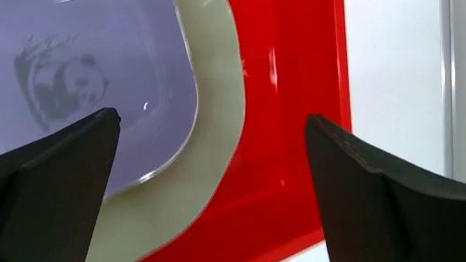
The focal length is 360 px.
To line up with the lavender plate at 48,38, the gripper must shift left.
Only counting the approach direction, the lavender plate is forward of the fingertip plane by 2.8 in.
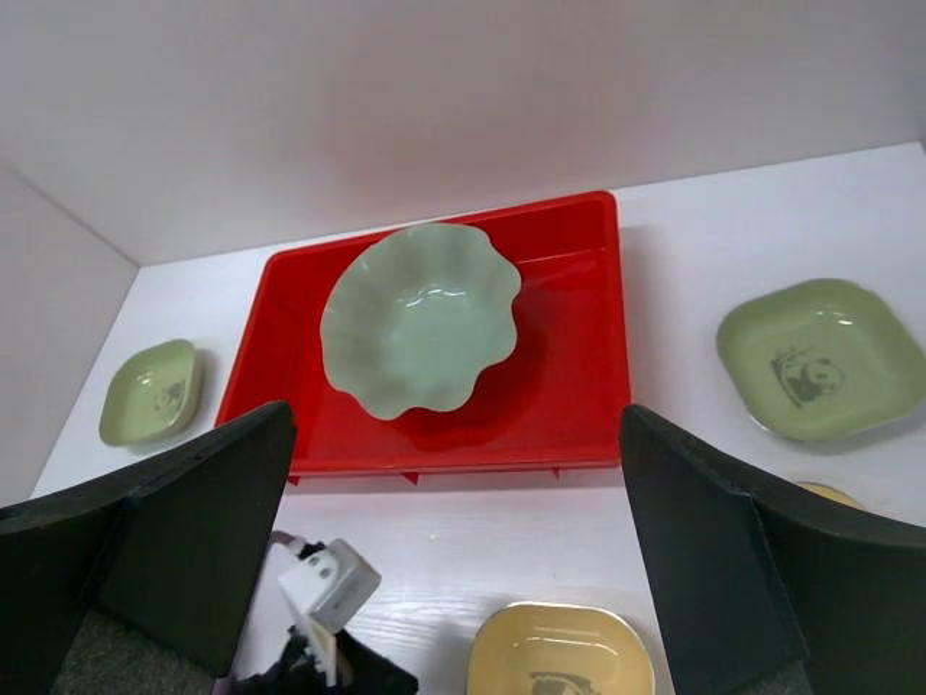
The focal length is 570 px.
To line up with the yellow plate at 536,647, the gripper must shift right.
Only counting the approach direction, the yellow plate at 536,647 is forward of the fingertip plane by 1.1 in.
